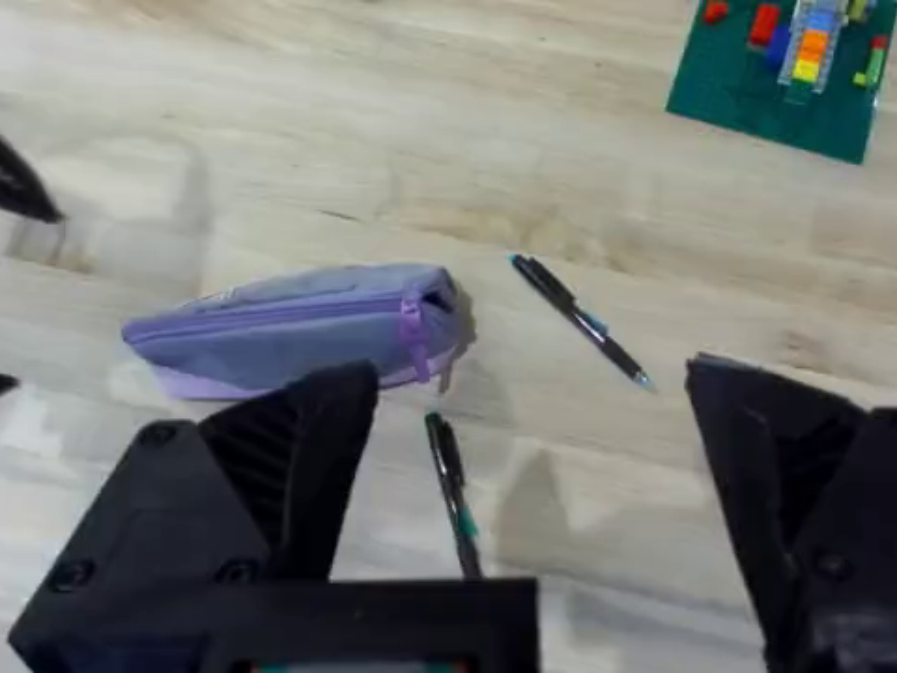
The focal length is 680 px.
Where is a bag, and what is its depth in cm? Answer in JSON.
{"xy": [292, 326], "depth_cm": 42.1}
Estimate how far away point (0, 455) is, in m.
0.499
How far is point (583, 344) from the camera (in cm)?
50.8
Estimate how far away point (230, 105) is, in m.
0.572
